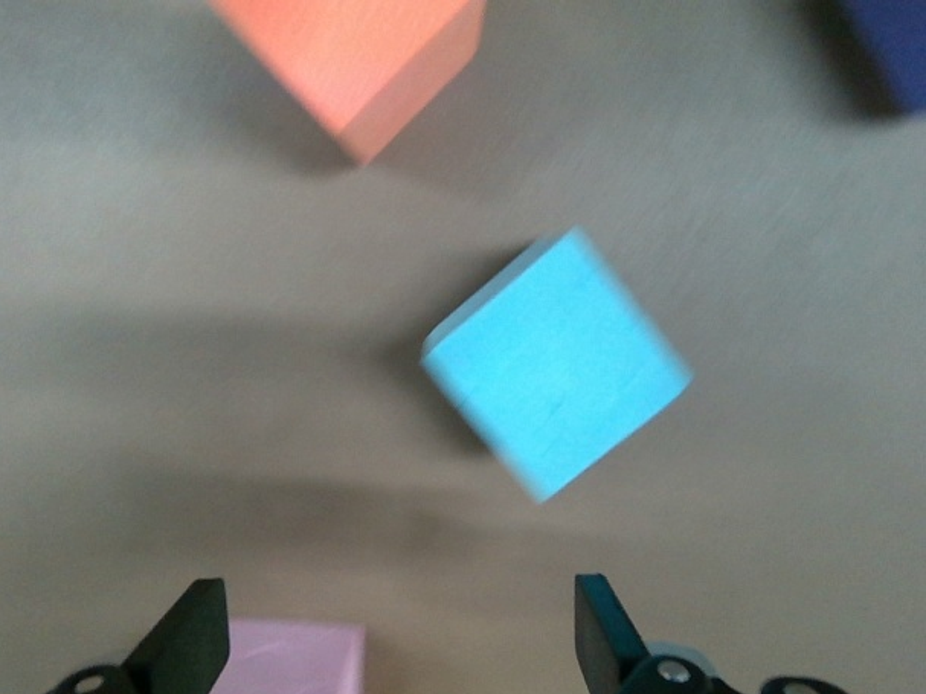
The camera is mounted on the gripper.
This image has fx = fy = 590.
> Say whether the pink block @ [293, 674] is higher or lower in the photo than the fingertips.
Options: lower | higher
lower
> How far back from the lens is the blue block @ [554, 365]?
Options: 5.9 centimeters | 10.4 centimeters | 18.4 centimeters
18.4 centimeters
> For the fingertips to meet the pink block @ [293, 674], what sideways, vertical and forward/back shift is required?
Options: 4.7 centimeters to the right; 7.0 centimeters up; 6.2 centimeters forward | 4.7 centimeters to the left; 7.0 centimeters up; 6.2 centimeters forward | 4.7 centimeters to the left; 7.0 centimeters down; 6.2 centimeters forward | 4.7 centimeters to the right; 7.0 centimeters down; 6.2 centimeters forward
4.7 centimeters to the left; 7.0 centimeters down; 6.2 centimeters forward
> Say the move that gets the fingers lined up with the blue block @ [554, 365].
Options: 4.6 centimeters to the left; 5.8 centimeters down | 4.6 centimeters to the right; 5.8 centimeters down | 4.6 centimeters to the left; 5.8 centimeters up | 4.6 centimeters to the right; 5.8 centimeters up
4.6 centimeters to the right; 5.8 centimeters up
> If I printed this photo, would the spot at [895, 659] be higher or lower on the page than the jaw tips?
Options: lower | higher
lower
